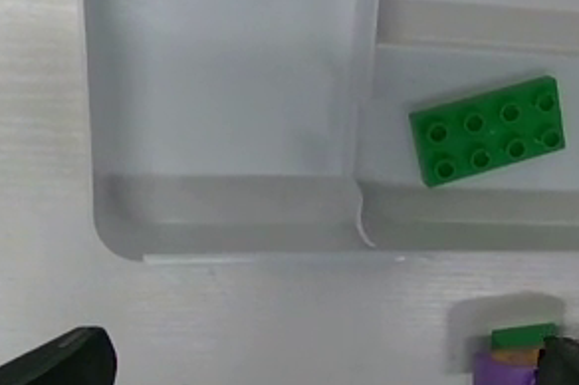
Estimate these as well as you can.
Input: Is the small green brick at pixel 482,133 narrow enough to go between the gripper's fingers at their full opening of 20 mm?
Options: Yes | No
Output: No
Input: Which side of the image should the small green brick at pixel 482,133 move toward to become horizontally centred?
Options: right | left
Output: left
